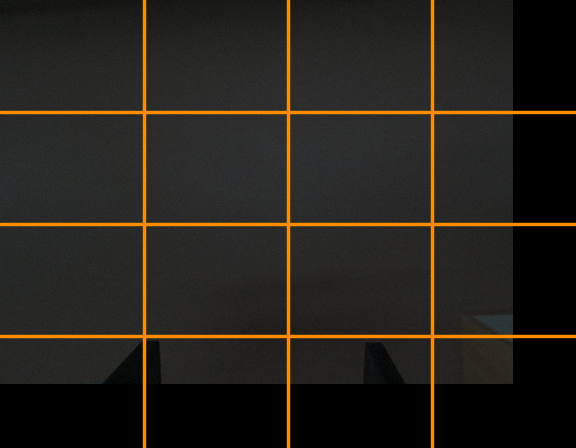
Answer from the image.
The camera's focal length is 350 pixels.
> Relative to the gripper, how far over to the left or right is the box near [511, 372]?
0.287 metres right
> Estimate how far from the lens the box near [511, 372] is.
approximately 0.422 metres
